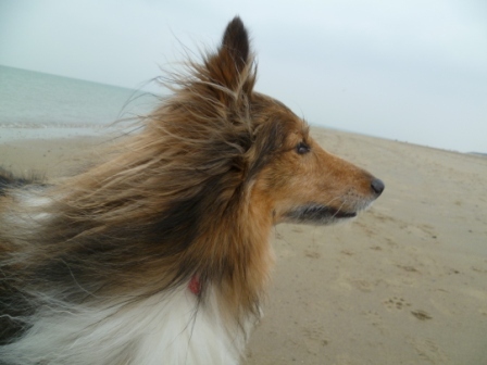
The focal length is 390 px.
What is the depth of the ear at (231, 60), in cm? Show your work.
Opposite edges: (234, 17), (234, 90)
Actual size ≈ 9.1 cm
Size in the image = 90 − 17 = 73 px
Distance from the camera = focal length × actual size / size in the image = 390 × 9.1 / 73 = 48.6 cm
